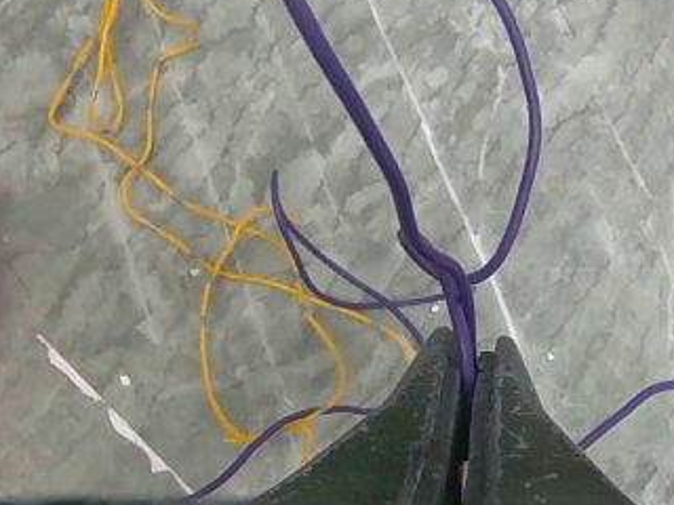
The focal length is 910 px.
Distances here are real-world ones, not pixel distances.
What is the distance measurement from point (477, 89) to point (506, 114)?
0.01 meters

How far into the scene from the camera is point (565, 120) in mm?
332

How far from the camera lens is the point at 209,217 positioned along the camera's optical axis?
11.27 inches

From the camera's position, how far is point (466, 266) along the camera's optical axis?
305 mm

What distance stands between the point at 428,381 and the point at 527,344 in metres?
0.20

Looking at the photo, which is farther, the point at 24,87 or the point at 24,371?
the point at 24,87

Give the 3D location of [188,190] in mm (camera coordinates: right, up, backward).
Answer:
(-43, 19, -287)

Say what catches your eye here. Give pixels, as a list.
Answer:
- orange strand (137,186)
- purple strand (346,99)

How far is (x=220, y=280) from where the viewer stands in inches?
11.10

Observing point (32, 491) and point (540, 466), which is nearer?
point (540, 466)

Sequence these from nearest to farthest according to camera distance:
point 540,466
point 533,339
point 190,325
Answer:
point 540,466 < point 190,325 < point 533,339

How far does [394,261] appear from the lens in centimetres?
29.8

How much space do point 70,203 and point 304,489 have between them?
20.7cm

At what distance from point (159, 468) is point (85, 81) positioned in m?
0.12

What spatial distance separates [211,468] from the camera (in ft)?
0.88

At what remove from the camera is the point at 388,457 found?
93 mm

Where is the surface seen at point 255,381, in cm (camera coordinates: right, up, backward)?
(-2.2, -3.8, -27.7)

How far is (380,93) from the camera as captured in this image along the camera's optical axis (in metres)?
0.31
